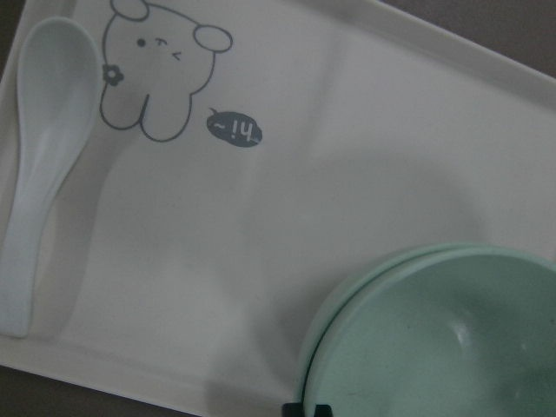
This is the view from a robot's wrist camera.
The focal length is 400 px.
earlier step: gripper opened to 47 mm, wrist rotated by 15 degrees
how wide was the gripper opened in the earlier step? the gripper was opened to 47 mm.
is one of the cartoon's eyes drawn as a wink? yes, one eye is winking
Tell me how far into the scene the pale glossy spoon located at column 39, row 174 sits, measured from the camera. I'd estimate 0.181 m.
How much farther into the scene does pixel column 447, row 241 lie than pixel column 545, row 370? It's 0.036 m farther away.
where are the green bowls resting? the green bowls are stacked on the white tray.
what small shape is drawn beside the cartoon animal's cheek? flower
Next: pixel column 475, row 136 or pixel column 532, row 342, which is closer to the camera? Pixel column 532, row 342 is in front.
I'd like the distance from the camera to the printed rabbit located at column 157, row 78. Somewhere near 0.197 m.
